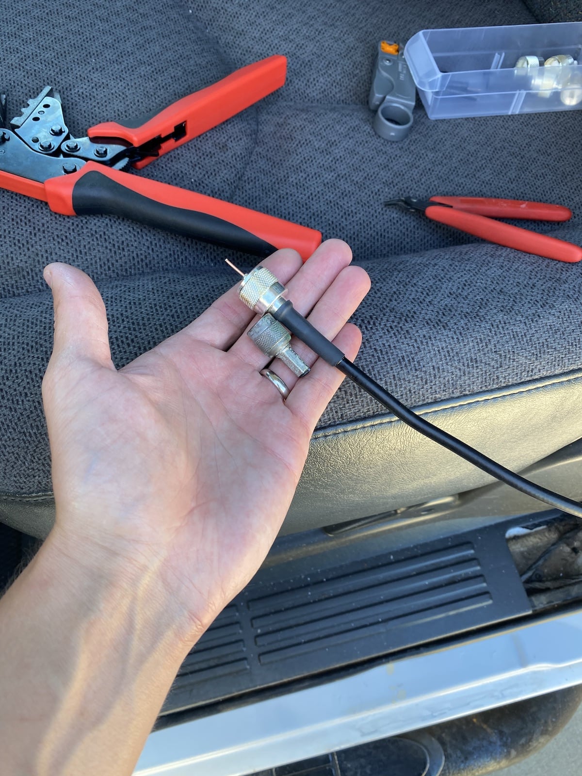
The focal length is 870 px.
how long is the black rubber grip located at column 161, row 215 actually, not in the image
Tell me briefly. Answer: Roughly 0.120 m at its longest.
Find the depth of the black rubber grip located at column 161, row 215. Tell me briefly. Answer: Estimated at 0.497 m.
